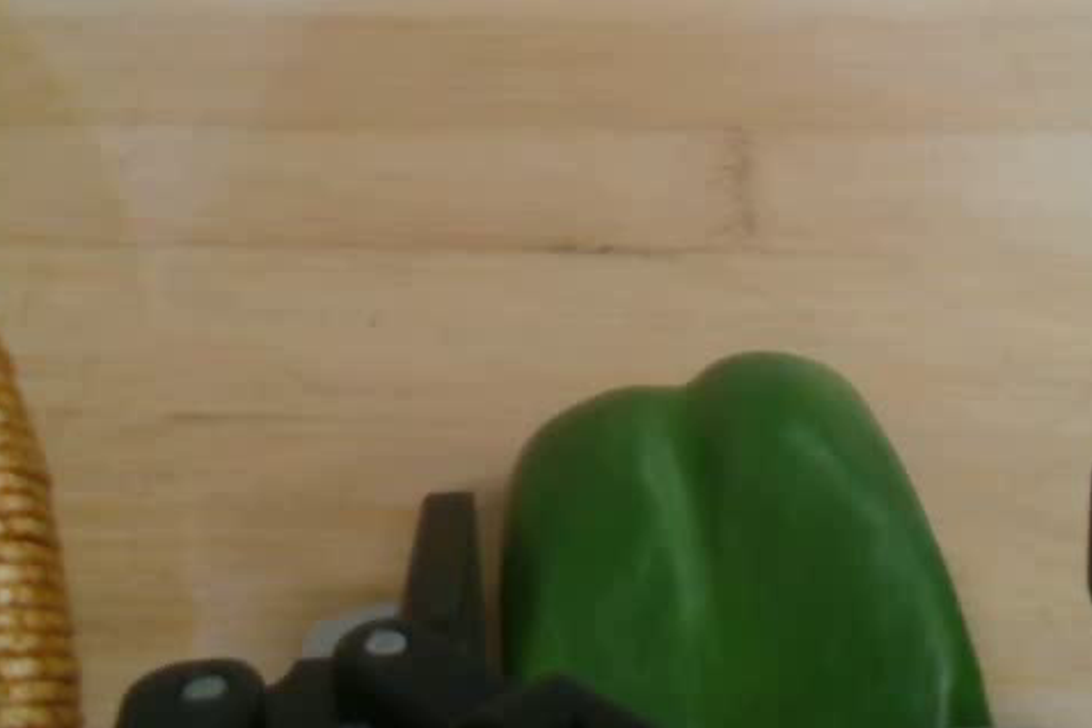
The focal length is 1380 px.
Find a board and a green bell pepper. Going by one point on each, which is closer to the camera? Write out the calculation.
Board: at (479, 154), depth: about 26.4 cm
Green bell pepper: at (740, 543), depth: about 17.9 cm
Compare the depths: 17.9 < 26.4
Answer: green bell pepper
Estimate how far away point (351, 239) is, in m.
0.259
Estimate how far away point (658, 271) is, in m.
0.255
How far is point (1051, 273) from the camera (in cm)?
25.3
